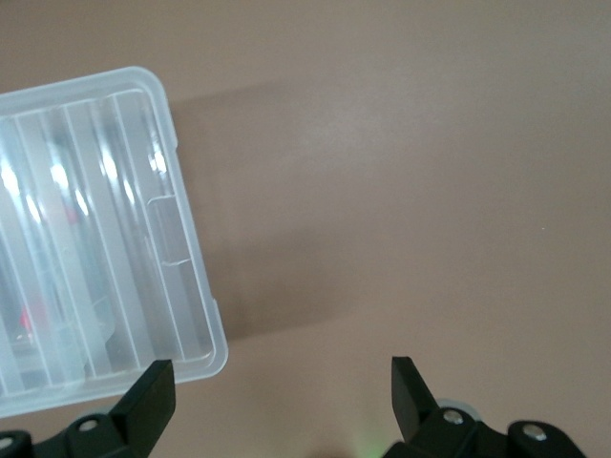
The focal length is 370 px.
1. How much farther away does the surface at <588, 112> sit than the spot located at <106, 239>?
14.3 cm
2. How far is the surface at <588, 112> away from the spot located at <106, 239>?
77.2 cm
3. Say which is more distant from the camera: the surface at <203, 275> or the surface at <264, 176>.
the surface at <264, 176>
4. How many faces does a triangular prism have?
A triangular prism has five faces.
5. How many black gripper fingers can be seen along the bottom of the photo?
Two
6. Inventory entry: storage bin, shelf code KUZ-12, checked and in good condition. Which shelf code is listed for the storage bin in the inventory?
KUZ-12
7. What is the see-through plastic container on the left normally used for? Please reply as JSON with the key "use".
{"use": "storing and organizing small items"}
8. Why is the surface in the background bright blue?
It isn't blue; it's brownish tan.
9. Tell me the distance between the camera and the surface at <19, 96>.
42.3 cm
